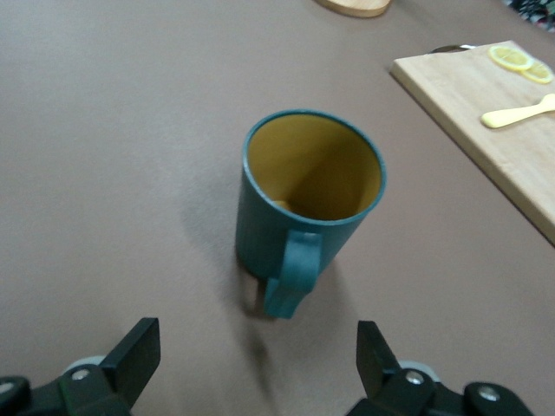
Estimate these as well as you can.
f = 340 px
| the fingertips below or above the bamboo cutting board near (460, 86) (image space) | below |
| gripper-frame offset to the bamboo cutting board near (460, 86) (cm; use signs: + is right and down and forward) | 23.0, -19.4, 26.2 |
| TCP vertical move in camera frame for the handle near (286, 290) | up |
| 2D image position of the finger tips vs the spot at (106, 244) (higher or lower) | lower |
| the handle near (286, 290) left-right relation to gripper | right |
